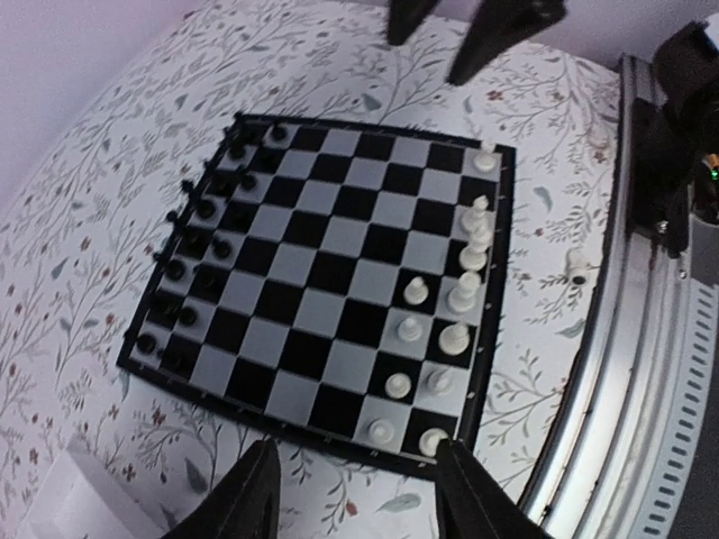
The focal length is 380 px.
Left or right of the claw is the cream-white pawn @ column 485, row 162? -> right
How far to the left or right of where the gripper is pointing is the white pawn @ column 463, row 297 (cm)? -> 7.2 cm right
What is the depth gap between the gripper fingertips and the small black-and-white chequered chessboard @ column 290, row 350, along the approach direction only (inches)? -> about 5.8 in
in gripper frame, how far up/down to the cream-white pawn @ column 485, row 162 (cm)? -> 3.4 cm up
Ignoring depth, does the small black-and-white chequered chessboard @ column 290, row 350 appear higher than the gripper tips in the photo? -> yep
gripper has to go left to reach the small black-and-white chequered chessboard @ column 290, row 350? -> yep
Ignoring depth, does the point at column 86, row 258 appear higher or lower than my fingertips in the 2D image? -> higher
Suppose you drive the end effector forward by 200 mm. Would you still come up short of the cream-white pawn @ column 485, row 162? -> yep
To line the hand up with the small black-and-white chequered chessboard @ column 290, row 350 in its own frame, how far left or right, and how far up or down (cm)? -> 4.7 cm left, 7.9 cm down
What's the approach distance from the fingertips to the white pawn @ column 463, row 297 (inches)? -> about 6.2 in
